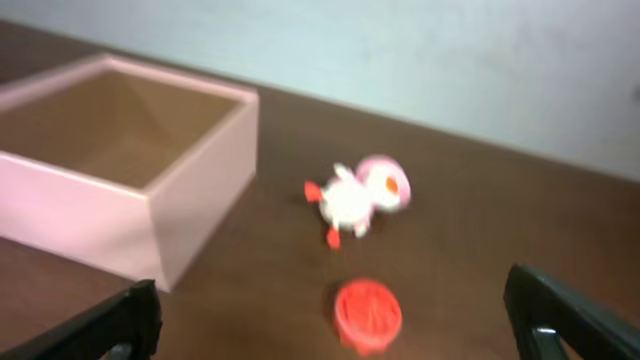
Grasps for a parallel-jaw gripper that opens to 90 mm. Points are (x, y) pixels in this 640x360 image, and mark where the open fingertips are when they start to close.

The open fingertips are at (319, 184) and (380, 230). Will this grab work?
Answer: Yes

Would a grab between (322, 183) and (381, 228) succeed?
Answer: Yes

